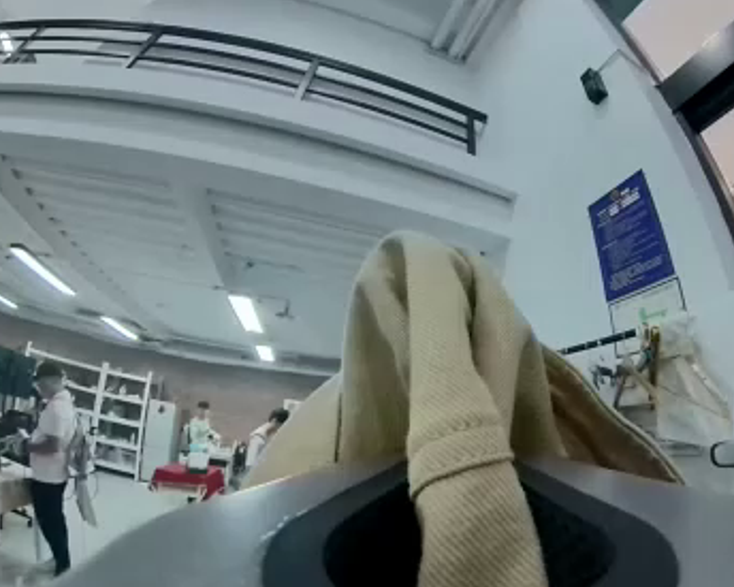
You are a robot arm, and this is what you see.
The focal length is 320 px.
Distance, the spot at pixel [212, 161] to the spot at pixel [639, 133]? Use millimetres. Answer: Approx. 1900 mm.
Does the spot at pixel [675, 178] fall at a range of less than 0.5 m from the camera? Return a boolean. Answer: False
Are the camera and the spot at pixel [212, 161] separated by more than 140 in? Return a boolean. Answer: False
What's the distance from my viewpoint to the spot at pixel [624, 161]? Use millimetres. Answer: Approx. 964 mm.
